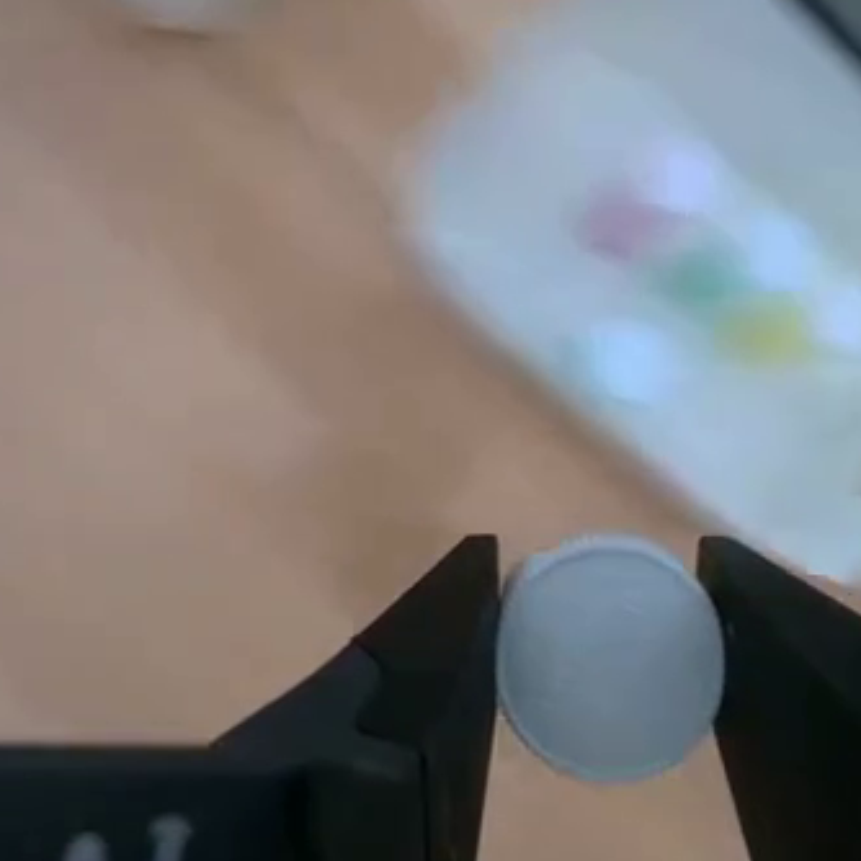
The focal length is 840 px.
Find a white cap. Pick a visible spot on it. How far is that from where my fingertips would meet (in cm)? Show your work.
Where the fingertips would meet: pixel (605, 585), depth ≈ 10.9 cm
White cap: pixel (609, 658), depth ≈ 9.3 cm
Ahead = object depth − fingertip depth = 9.3 − 10.9 = -1.6 cm
Right of the fingertips ≈ -0.1 cm
Down from the fingertips ≈ 0.5 cm
Distance = √(ahead² + right² + down²) = √((-1.6)² + (-0.1)² + 0.5²) = 1.7 cm
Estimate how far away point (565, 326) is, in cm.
32.6
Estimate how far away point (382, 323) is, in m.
0.31
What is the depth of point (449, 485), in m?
0.32
